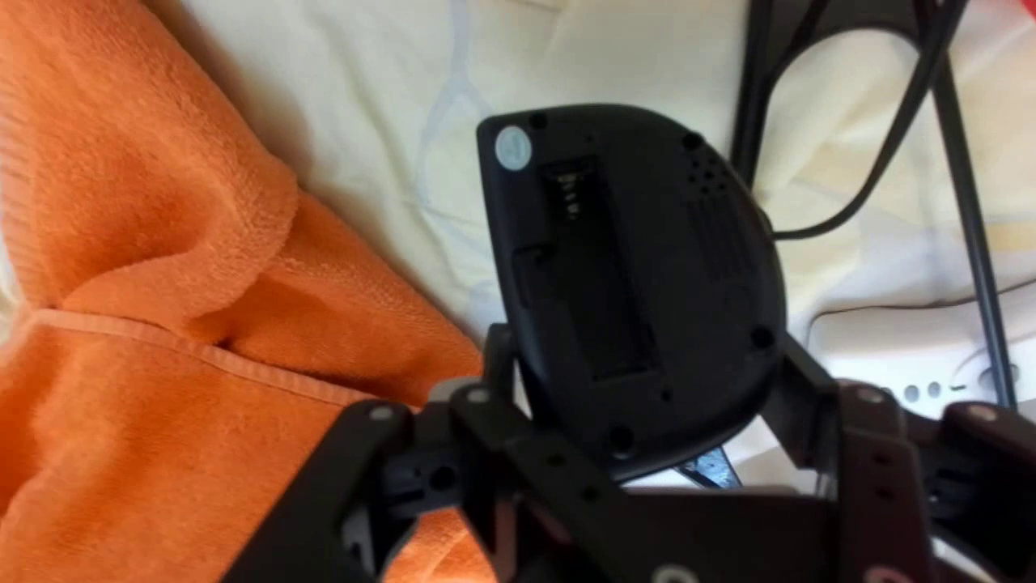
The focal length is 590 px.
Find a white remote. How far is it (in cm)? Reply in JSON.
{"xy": [904, 349], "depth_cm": 24.1}
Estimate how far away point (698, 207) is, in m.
0.145
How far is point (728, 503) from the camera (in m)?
0.093
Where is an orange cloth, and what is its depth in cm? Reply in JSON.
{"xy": [214, 298], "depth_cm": 21.6}
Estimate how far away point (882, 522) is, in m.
0.078
